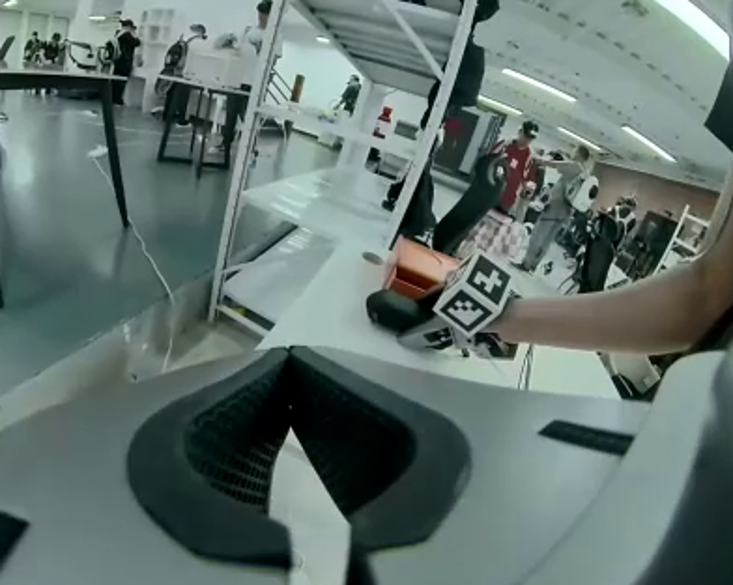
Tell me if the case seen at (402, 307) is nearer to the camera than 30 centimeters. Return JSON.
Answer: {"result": false}
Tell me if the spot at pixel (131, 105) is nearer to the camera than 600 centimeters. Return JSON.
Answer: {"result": true}
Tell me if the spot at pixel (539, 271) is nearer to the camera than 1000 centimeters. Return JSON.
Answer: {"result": true}
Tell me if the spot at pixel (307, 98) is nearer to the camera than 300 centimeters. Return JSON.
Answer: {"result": false}
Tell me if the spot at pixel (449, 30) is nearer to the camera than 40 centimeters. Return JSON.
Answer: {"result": false}
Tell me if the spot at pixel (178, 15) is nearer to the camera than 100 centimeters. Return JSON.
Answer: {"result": false}
